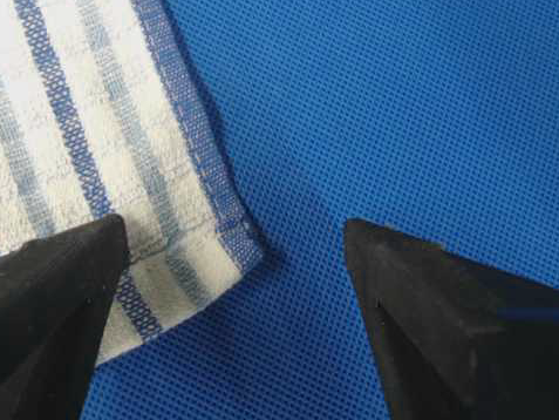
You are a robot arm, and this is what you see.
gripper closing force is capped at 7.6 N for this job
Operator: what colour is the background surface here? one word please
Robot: blue
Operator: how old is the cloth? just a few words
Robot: can't tell from the photo
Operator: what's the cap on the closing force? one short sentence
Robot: the closing force is capped at 7.6 N.
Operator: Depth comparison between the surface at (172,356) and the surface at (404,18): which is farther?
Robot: The more distant is the surface at (404,18).
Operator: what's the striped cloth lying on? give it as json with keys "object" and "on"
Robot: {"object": "striped cloth", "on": "blue textured surface"}
